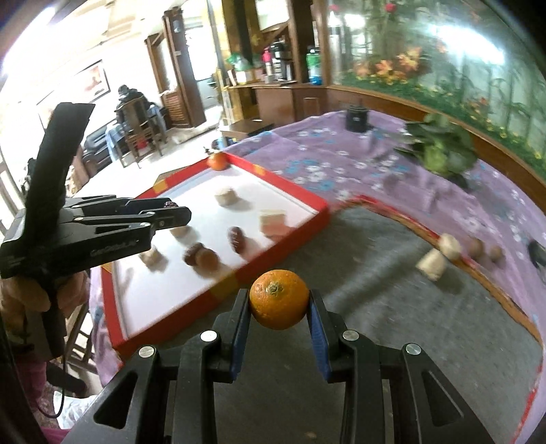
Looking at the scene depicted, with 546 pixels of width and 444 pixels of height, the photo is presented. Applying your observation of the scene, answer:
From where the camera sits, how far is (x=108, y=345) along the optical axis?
154 mm

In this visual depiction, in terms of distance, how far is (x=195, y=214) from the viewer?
0.277m

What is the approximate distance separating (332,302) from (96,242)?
185 millimetres

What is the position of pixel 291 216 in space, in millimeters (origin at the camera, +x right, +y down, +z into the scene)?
(20, -32, 250)

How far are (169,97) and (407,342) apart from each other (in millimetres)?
4653

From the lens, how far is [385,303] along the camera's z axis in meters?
0.169

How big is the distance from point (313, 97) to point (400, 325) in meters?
1.533

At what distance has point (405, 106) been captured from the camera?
832mm

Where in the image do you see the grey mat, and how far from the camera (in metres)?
(392,290), 0.175 metres

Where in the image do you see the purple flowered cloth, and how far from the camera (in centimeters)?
(324, 153), 36.8 centimeters

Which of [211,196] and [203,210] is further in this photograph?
[211,196]

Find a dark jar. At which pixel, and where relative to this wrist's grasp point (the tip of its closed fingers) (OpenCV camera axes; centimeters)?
[357, 118], offset (19.4, -33.6, 28.3)

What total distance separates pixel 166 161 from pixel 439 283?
2.887 m

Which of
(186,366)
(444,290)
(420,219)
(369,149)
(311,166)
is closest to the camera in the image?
(186,366)

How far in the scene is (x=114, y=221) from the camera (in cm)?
11.6

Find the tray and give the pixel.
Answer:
(273,184)

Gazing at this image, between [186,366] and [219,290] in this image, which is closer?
[186,366]

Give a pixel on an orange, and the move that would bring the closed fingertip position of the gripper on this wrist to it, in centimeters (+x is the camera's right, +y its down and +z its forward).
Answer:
[278,299], offset (0.1, -0.8, -2.6)

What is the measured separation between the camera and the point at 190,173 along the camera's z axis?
13.83 inches

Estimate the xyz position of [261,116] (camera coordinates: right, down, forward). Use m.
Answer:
(-0.122, -1.097, 1.586)

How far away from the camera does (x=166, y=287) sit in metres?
0.201

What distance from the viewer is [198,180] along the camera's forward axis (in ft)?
1.135
